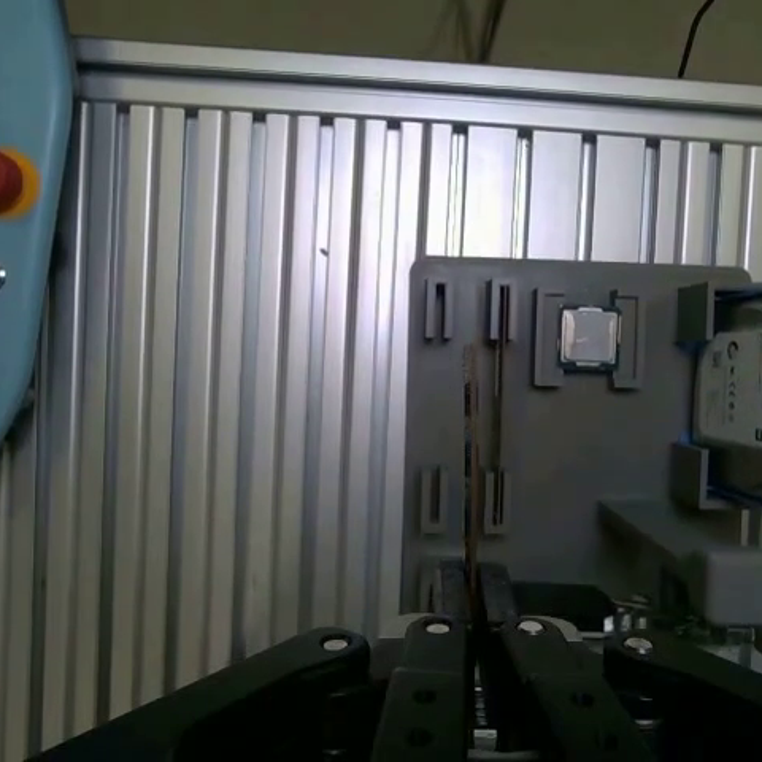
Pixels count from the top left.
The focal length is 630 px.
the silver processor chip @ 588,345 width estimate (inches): 1.3
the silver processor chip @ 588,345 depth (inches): 14.2
